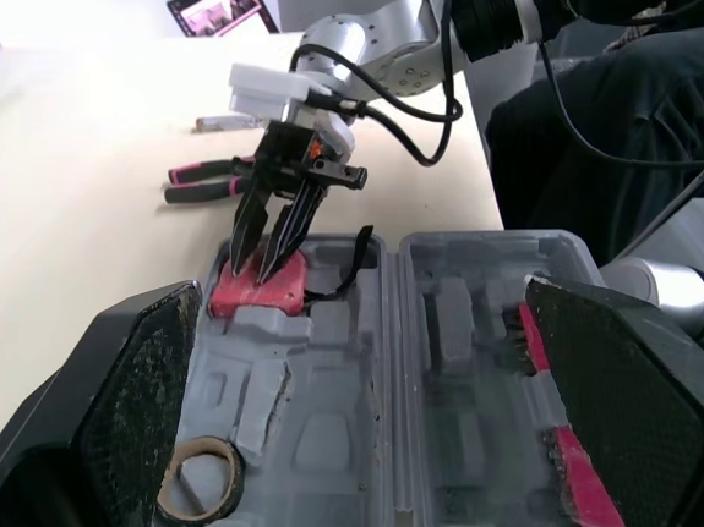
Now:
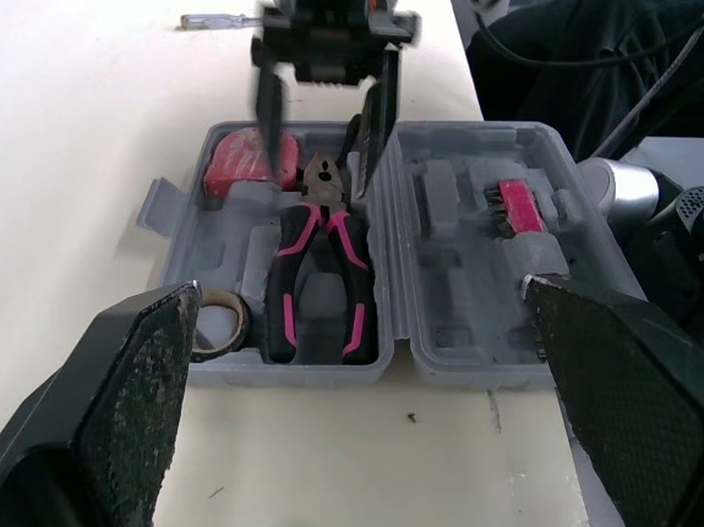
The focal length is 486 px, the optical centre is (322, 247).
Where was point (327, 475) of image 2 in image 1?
out of view
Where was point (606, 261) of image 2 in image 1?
hidden
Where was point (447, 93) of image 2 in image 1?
[465, 197]
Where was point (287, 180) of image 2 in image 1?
[292, 304]
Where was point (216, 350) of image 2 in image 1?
[203, 516]
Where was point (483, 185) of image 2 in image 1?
[501, 307]
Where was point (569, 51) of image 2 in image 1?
[602, 119]
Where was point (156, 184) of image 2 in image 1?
hidden
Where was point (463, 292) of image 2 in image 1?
[477, 443]
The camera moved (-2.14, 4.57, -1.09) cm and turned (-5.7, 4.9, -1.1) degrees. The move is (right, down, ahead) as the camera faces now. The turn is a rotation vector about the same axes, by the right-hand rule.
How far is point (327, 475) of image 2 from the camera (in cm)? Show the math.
In image 1: out of view, so can't triangulate
Depth by eye ≈ 19.8 cm
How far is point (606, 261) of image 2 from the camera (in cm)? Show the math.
In image 1: hidden, so can't triangulate
Depth by eye ≈ 24.5 cm
